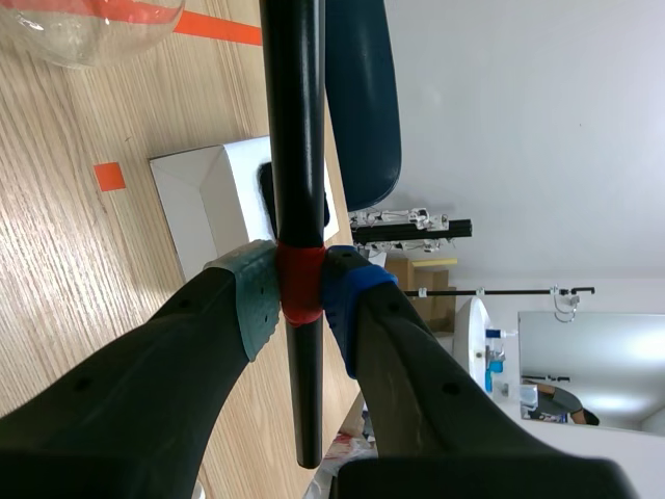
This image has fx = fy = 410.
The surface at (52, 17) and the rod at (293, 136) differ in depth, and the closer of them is the rod at (293, 136).
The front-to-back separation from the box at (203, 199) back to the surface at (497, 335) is 2.19m.
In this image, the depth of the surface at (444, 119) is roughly 1.61m.
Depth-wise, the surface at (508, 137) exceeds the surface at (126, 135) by 1.29m.
